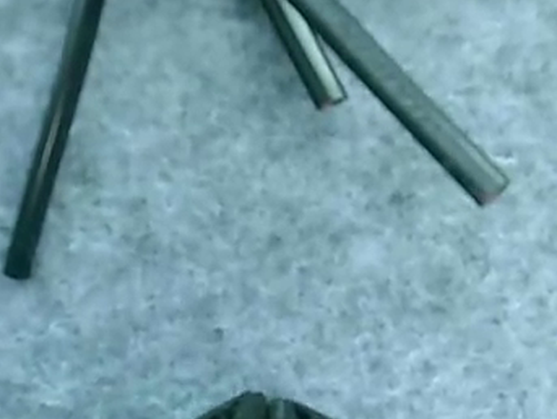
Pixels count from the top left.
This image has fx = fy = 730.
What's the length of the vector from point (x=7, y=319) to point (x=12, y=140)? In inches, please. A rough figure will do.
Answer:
That's roughly 1 inch.
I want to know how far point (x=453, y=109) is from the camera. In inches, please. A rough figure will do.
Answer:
It's roughly 5 inches from the lens.
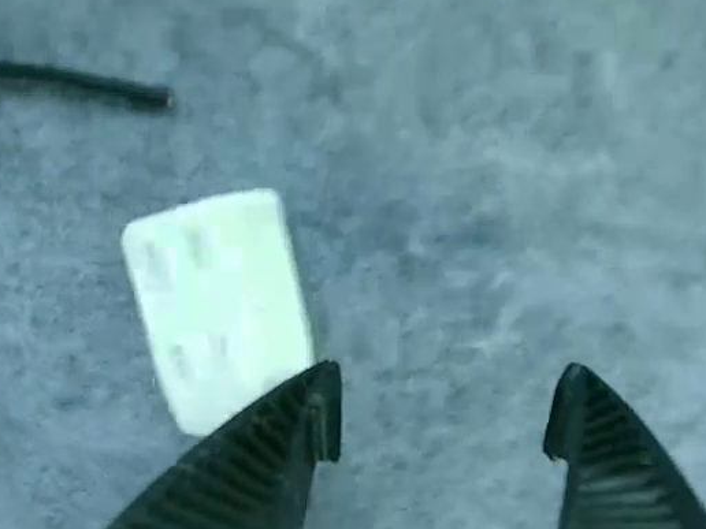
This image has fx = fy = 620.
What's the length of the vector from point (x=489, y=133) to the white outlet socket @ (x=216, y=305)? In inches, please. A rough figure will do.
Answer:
That's roughly 3 inches.
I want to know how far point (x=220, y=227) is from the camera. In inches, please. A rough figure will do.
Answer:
It's roughly 6 inches from the lens.
